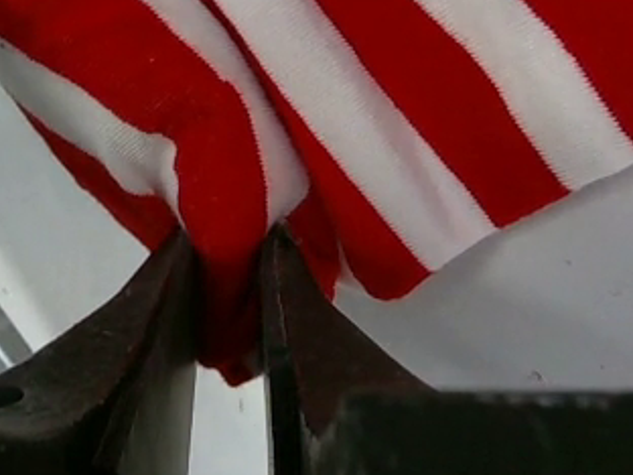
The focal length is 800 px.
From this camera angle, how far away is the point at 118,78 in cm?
12.6

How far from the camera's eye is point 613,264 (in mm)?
130

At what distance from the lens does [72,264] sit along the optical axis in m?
0.218

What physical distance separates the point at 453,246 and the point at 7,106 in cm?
12.7

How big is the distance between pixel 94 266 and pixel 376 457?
0.189 meters

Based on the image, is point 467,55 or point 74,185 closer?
point 467,55

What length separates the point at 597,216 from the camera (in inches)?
5.01

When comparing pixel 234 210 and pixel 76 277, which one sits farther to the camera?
pixel 76 277

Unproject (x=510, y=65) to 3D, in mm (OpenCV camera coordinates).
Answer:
(28, -25, 118)

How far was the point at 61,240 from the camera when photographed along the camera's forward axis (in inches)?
8.46

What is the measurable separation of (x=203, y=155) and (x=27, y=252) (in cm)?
12.3

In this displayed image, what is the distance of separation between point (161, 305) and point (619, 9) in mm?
73

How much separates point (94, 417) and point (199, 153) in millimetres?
68

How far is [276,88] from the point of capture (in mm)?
130

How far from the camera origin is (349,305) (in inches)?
6.54

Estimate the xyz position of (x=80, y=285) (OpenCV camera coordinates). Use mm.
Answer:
(-66, 13, 221)

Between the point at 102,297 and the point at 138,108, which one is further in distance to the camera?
the point at 102,297

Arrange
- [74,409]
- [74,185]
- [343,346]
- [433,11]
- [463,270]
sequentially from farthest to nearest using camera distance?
1. [74,185]
2. [463,270]
3. [433,11]
4. [343,346]
5. [74,409]

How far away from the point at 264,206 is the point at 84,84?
0.117ft

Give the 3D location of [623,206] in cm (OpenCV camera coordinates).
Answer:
(4.6, -0.5, 12.4)

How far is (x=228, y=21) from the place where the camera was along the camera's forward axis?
0.422 ft

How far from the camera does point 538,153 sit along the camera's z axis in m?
0.123

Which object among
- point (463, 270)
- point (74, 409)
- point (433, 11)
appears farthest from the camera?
point (463, 270)
